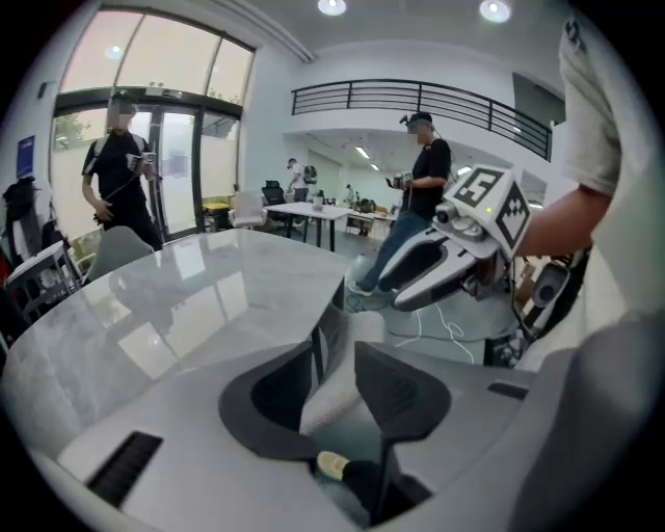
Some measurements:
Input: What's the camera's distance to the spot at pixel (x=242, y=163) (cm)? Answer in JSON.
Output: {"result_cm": 288.4}
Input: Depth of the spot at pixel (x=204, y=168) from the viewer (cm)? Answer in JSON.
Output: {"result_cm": 235.4}
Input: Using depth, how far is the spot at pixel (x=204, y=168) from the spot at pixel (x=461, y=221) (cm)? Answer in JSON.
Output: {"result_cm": 400.6}
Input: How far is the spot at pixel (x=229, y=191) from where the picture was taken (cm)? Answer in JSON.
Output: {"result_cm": 308.0}
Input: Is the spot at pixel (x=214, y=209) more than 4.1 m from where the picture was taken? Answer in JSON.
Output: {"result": false}
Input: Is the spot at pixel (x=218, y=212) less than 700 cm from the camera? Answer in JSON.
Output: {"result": true}
